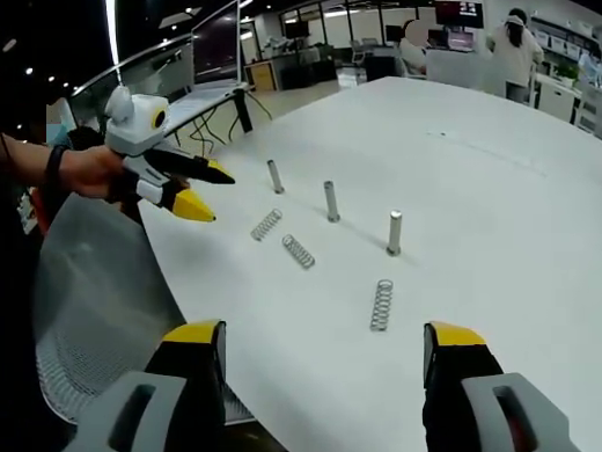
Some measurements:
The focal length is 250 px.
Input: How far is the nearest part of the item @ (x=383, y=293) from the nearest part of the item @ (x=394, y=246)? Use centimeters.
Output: 3.6 centimetres.
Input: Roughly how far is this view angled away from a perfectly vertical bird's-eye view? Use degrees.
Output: 49°.
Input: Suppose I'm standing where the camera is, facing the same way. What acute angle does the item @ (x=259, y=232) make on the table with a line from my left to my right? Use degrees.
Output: 52°.
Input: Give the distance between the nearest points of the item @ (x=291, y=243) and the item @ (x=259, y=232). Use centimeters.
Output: 3.4 centimetres.
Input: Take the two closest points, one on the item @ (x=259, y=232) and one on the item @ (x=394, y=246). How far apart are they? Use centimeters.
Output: 16.2 centimetres.
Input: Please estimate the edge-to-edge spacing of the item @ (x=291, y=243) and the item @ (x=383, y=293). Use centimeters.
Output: 7.8 centimetres.
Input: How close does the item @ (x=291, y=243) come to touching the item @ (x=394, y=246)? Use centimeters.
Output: 8.6 centimetres.
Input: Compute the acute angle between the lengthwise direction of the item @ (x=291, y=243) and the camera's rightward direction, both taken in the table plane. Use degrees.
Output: 57°.
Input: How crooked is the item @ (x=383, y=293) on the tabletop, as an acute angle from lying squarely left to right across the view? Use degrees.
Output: 70°.
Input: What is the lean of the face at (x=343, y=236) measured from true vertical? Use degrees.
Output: 90°.
